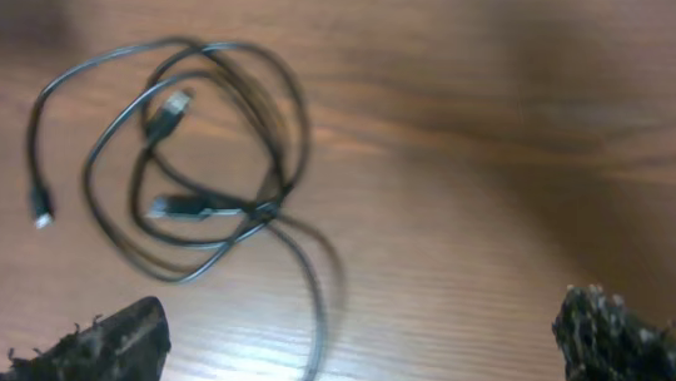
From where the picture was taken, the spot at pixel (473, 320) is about 265 mm away.
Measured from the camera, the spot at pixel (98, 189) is 304 mm away.
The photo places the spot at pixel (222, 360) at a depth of 275 mm.
